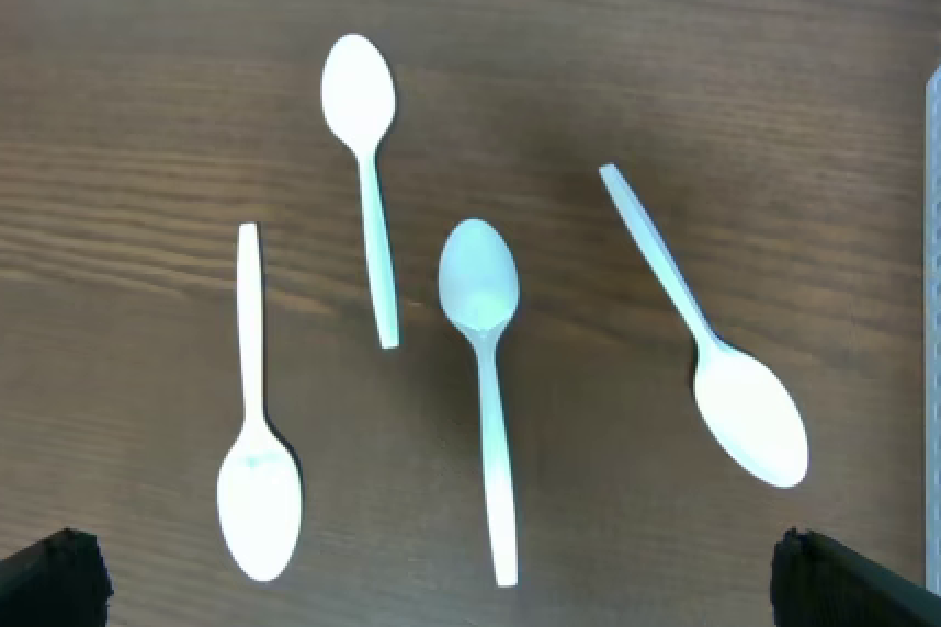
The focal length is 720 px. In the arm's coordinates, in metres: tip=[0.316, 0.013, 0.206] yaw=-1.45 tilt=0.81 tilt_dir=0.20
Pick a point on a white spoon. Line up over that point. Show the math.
White spoon: at (257, 483)
Where the gripper would land: (468, 577)
Gap right in the image ~ -0.093 m
Gap up in the image ~ 0.039 m
Image right, in the arm's axes = (cos(yaw), sin(yaw)) = (cos(-1.45), sin(-1.45)) = (0.121, -0.993)
Image up, in the arm's axes = (-sin(yaw), cos(yaw)) = (0.993, 0.121)
Move = gap right * image right + gap up * image up = -0.093 * (0.121, -0.993) + 0.039 * (0.993, 0.121) = (0.027, 0.097) m
Target = tip + move = (0.316, 0.013) + (0.027, 0.097) = (0.343, 0.110) m
Distance to move = sqrt(0.027**2 + 0.097**2) = 0.101 m
Lined up before the move (within 0.02 m)? 0.101 >= 0.02, so no
